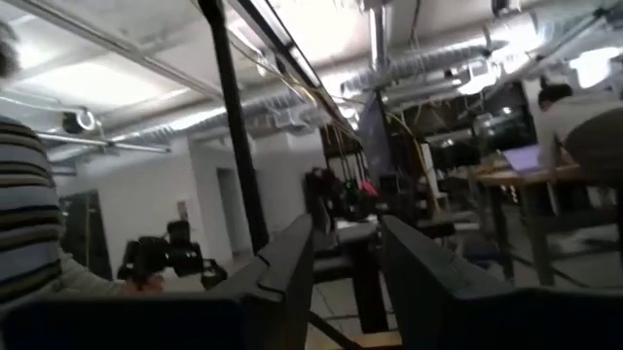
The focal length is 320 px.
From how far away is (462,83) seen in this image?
4.357 m

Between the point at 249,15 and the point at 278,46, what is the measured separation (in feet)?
1.422

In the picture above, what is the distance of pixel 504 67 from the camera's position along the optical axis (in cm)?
408.2

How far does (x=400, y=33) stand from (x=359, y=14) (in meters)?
0.789

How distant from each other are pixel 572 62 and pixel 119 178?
6699 mm

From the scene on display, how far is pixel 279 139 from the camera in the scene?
5065 millimetres

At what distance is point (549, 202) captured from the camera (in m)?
1.972

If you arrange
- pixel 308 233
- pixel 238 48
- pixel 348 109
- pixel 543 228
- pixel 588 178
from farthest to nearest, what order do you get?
pixel 348 109 → pixel 238 48 → pixel 543 228 → pixel 588 178 → pixel 308 233

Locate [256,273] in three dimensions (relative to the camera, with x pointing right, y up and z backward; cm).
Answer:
(-1.2, -2.1, -6.8)

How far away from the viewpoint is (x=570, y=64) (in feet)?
13.474

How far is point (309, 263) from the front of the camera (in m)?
0.093

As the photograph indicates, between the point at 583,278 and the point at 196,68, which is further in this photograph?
the point at 196,68

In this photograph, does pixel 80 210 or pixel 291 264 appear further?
pixel 80 210

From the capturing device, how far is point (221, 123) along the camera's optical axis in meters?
4.528

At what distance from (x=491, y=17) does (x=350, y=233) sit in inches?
141.99

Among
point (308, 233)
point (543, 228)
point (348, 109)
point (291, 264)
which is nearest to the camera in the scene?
point (291, 264)

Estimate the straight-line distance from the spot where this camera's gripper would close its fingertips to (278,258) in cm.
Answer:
3.9

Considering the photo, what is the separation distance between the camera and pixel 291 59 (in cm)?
241.9

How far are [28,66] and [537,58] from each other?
5398mm

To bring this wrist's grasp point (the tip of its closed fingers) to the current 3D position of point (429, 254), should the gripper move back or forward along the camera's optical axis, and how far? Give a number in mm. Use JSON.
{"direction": "back", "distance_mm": 34}

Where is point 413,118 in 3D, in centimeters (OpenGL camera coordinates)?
(153.2, 88.4, -480.6)

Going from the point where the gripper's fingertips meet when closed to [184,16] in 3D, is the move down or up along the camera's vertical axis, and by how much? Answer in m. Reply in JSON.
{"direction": "up", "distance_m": 1.279}

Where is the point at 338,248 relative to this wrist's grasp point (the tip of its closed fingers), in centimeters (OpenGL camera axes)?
(8.1, -23.4, -100.7)

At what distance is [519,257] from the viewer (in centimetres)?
222.0

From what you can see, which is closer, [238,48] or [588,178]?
[588,178]

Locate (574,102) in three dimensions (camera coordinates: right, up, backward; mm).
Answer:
(1342, 378, -1604)

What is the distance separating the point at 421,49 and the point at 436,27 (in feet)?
0.862
